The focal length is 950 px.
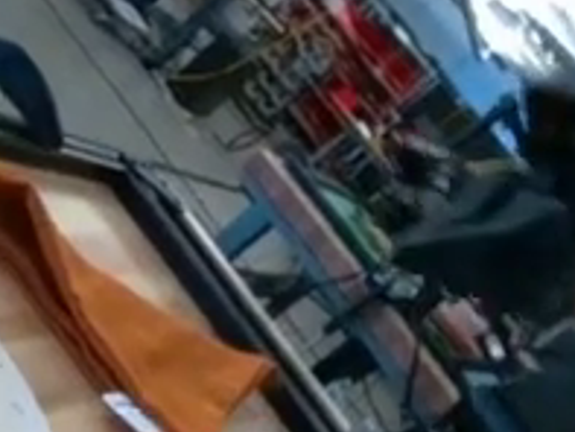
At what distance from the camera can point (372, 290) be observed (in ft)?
5.87

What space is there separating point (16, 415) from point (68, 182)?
34.7 cm

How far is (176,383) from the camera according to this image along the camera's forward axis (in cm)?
57.3

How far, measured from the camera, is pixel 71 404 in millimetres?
462

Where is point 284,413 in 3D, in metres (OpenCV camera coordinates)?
(-0.003, 0.157, 0.746)

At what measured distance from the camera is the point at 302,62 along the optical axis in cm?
436.3

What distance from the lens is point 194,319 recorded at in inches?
29.21

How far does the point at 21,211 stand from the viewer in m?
0.51

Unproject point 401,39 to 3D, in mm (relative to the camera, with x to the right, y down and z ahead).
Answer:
(459, -730, 4228)

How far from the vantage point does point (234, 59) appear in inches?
175.47

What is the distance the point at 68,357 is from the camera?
19.64 inches

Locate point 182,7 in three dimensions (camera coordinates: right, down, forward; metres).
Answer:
(-0.502, -0.955, 4.504)

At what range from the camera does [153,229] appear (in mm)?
790
